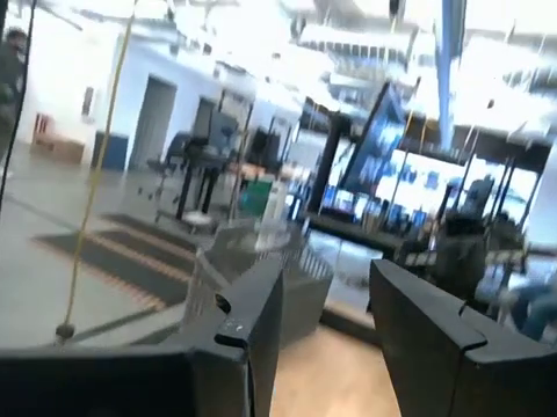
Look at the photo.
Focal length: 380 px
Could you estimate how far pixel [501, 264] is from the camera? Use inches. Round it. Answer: The depth is 22 inches.
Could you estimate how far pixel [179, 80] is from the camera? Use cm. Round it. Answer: 553 centimeters or so.
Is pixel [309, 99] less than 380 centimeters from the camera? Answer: no
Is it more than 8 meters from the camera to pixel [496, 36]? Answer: no
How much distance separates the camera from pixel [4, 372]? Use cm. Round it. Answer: Depth: 4 centimeters.
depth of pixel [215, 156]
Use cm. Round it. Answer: Approximately 429 centimeters.
